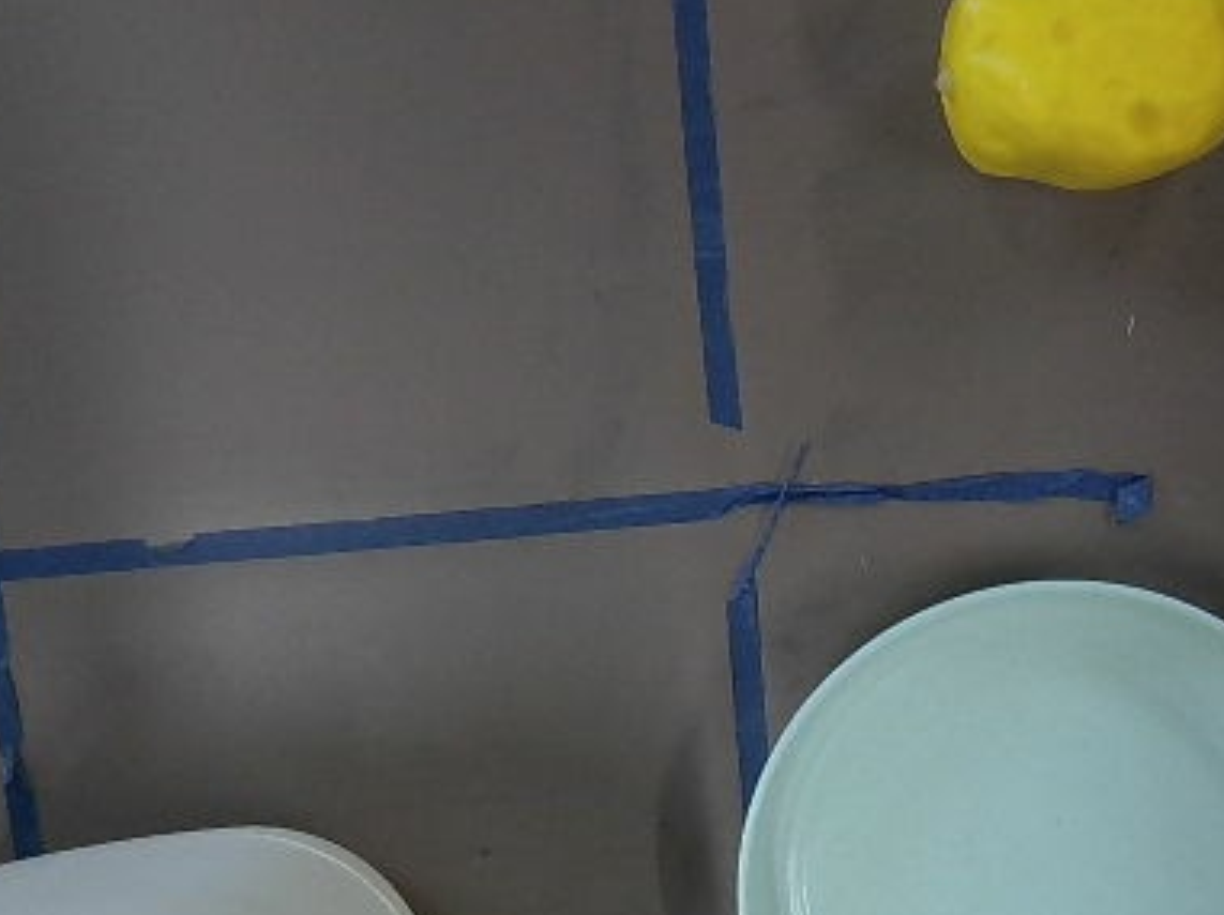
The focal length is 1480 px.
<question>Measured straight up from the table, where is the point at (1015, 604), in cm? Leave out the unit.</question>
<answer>1.7</answer>
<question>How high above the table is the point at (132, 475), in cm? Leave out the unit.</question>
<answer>0.0</answer>
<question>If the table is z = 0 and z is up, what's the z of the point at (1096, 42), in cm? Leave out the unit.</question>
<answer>5.3</answer>
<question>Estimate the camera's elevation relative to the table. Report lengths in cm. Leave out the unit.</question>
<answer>47.7</answer>
